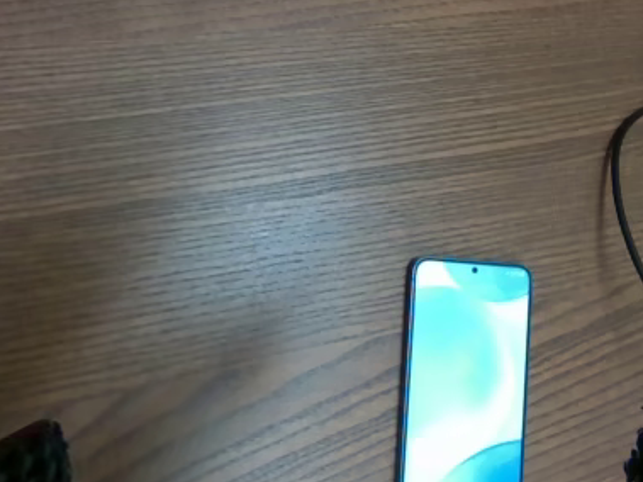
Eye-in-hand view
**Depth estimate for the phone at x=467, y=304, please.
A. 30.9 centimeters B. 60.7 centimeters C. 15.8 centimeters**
A

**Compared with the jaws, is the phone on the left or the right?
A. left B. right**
B

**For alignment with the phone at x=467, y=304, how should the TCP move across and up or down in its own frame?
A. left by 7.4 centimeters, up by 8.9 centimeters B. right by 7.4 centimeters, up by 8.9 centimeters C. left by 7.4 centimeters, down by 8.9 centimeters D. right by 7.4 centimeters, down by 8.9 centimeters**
D

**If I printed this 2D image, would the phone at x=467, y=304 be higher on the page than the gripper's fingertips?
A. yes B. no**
A

